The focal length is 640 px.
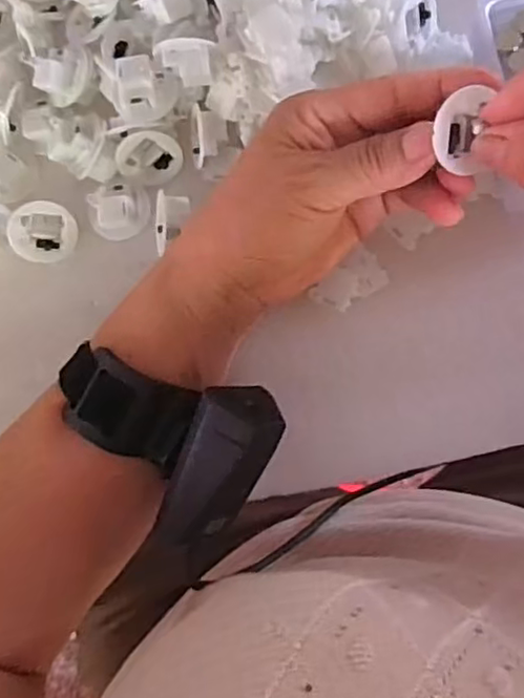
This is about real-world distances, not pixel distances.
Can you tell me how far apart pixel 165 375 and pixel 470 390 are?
5.79 inches

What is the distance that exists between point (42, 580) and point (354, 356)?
0.17 metres

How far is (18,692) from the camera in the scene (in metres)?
0.29

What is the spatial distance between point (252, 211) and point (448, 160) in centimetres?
8.1

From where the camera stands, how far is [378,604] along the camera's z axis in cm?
23.4

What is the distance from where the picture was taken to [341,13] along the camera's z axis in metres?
0.30

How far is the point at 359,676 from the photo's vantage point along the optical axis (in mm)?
205

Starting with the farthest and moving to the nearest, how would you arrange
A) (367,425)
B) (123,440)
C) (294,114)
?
(367,425), (123,440), (294,114)

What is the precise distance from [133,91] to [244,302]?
11.8 cm

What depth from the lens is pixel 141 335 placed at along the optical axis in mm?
278

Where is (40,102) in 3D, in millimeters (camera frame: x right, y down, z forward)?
(-118, -134, 343)

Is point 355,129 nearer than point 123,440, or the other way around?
point 355,129

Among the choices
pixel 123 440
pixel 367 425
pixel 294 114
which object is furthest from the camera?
pixel 367 425

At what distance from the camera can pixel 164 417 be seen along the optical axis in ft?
0.91

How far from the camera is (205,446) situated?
0.27 meters

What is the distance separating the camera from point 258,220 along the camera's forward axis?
26.0 centimetres

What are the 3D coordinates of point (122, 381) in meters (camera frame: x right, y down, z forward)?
(-0.057, 0.012, 0.272)

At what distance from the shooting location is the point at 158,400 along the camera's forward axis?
0.28m

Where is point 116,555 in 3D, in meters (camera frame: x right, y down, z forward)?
(-0.067, 0.094, 0.315)

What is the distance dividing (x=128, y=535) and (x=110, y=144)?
7.56 inches

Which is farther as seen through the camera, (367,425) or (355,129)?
(367,425)

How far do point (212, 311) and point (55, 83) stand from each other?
0.491 ft

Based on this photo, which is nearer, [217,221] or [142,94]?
[217,221]
